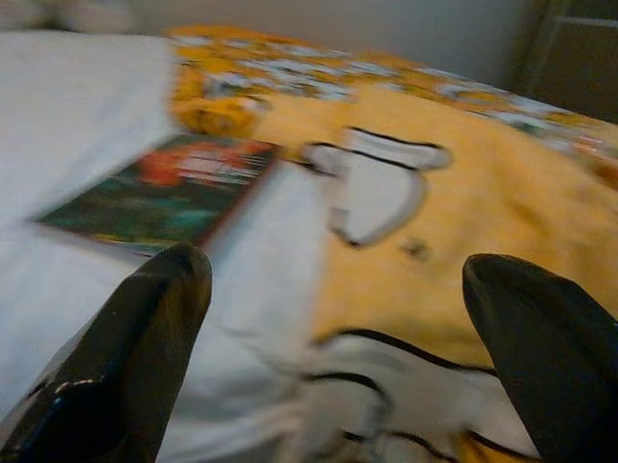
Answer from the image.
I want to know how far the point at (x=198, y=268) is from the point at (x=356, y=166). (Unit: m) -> 0.318 m
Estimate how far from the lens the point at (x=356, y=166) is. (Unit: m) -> 0.396 m
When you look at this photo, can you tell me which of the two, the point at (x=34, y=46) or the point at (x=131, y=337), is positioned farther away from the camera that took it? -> the point at (x=34, y=46)
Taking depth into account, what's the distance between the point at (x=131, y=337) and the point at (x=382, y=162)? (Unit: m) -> 0.359 m
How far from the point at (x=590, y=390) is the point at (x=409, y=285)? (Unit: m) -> 0.241 m
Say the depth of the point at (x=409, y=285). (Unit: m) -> 0.301 m
